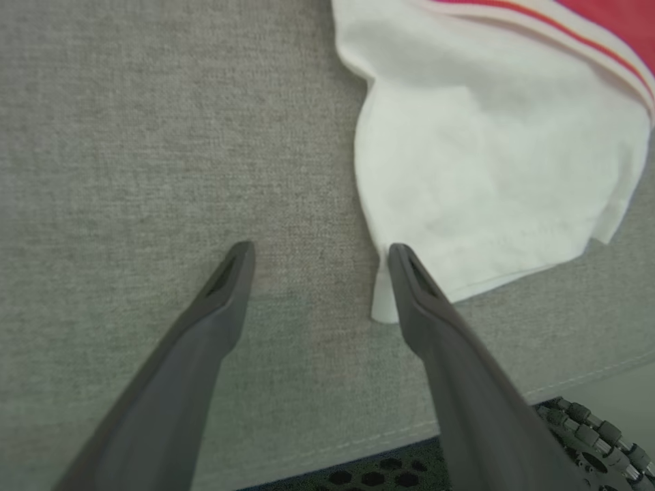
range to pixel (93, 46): 8.9 cm
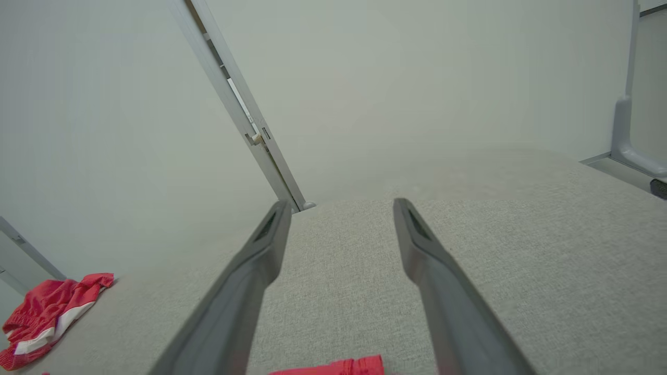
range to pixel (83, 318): 46.1 cm
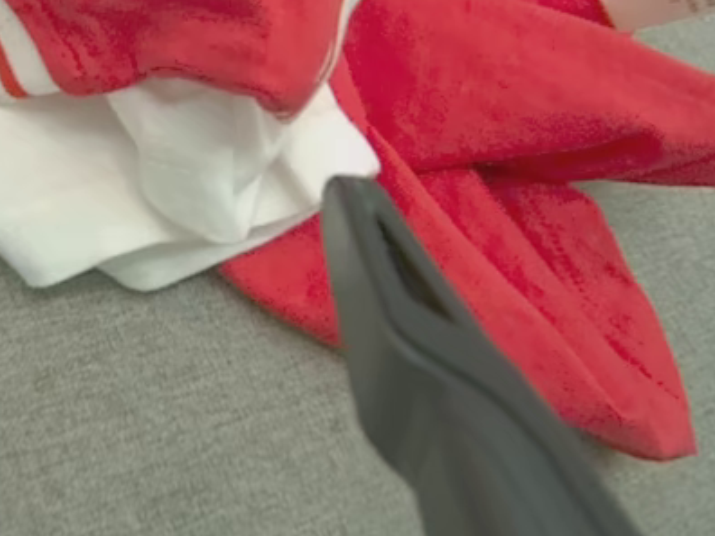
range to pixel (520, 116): 21.9 cm
